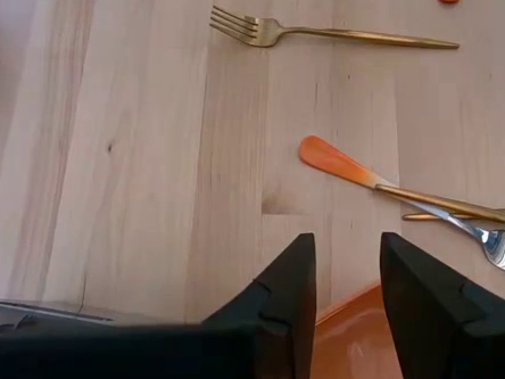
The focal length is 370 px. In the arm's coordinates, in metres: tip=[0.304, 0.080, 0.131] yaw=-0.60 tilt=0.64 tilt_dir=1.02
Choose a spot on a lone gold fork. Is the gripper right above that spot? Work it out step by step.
Lone gold fork: pixel (333, 35)
Going straight down, the gripper lands at: (332, 284)
Offset right in the picture ≈ 0.003 m
Offset up in the picture ≈ 0.184 m
Picture right, in the arm's axes = (cos(yaw), sin(yaw)) = (cos(-0.60), sin(-0.60)) = (0.825, -0.565)
Picture up, in the arm's axes = (-sin(yaw), cos(yaw)) = (0.565, 0.825)
Move = offset right × picture right + offset up × picture up = 0.003 × (0.825, -0.565) + 0.184 × (0.565, 0.825) = (0.106, 0.150) m
Target = tip + move = (0.304, 0.080) + (0.106, 0.150) = (0.410, 0.230) m
Length of the move = √(0.106² + 0.150²) = 0.184 m
Lined up (within 0.02 m)? 0.184 ≥ 0.02, so no
